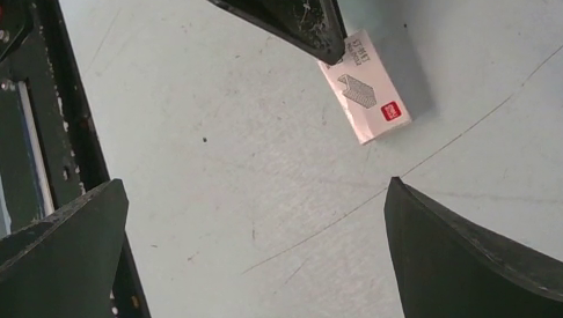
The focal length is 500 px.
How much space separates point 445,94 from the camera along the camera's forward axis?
264 mm

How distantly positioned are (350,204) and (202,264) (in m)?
0.121

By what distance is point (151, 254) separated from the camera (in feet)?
1.243

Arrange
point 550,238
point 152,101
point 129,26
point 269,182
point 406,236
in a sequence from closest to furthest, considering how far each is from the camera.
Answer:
point 406,236 < point 550,238 < point 269,182 < point 152,101 < point 129,26

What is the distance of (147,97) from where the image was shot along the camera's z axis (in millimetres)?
398

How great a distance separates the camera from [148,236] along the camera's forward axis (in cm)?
38.2

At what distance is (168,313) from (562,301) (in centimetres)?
32.9

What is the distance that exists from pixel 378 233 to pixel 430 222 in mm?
169

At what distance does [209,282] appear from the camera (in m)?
0.344

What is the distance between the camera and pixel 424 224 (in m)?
0.118

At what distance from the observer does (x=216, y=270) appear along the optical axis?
13.45 inches

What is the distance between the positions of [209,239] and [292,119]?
103mm

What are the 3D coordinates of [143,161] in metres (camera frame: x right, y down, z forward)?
(-0.110, 0.002, 0.394)

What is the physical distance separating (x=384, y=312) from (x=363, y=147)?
0.091m

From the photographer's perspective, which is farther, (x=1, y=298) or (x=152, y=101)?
(x=152, y=101)

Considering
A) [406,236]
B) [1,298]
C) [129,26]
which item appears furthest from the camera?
[129,26]

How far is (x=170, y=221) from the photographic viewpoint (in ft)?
1.215

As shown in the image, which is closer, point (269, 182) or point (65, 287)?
point (65, 287)

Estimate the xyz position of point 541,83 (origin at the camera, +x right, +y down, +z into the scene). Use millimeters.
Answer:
(123, -36, 239)

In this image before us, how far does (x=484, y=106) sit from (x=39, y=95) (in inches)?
16.55

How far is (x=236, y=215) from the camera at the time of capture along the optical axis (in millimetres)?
335

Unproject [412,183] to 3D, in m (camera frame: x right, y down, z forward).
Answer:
(0.069, 0.013, 0.269)

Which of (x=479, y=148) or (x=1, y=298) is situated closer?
(x=1, y=298)
